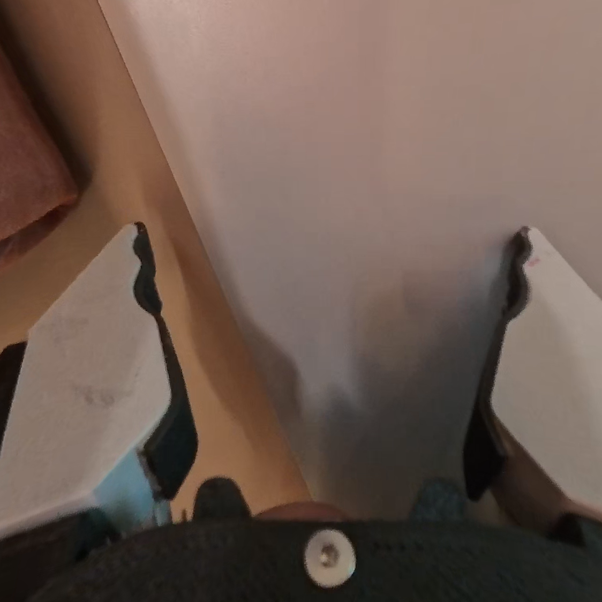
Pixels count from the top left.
Question: Next: depth of pixel (197, 163) minus depth of pixel (93, 307).
Answer: 3.0cm

Question: Estimate how far from the lens pixel (329, 329) is.
Answer: 14.8cm

Question: How far is pixel (197, 163) from pixel (93, 307)?
Answer: 5.3cm

Question: Given pixel (91, 601) and pixel (500, 284), return the one closer to the camera.
Answer: pixel (91, 601)

Question: Estimate the distance that separates pixel (500, 284) and pixel (91, 601).
Answer: 13.7cm

Question: So is pixel (29, 30) further from the camera than 8cm, would you say?
Answer: yep

Question: Compute the norm of the vector from pixel (329, 329) to pixel (379, 431).
Answer: 4.5cm

Question: Is pixel (379, 431) less than 9.4cm away from where the picture was taken?
Answer: nope

